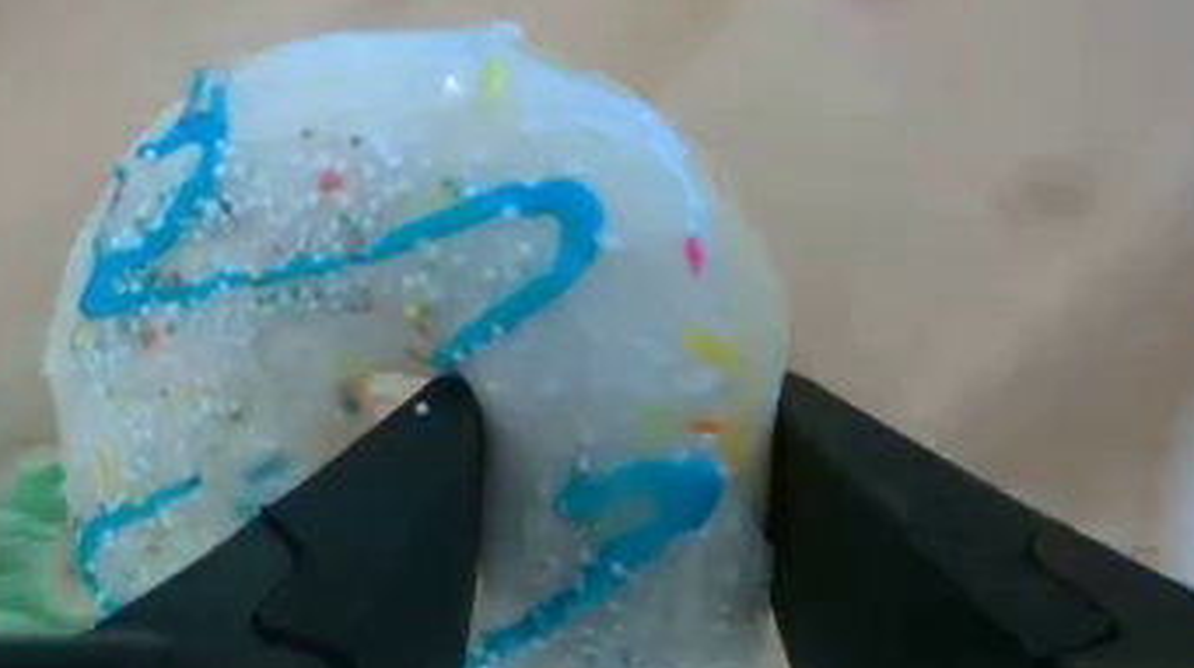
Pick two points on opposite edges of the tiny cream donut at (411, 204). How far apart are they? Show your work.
Physical size ≈ 7.1 cm
Opposite edges: (112, 186), (764, 609)
Apparent size = √((764 − 112)² + (609 − 186)²) = 777 px
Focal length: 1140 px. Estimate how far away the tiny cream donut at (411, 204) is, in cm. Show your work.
Depth = focal length × physical size / apparent size = 1140 × 7.1 / 777 = 10.4 cm
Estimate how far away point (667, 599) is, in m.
0.09
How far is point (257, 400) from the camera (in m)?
0.10
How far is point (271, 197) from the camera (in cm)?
10.0
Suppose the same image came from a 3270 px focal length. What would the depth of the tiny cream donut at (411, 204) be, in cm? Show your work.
Depth = focal length × physical size / apparent size = 3270 × 7.1 / 777 = 29.9 cm
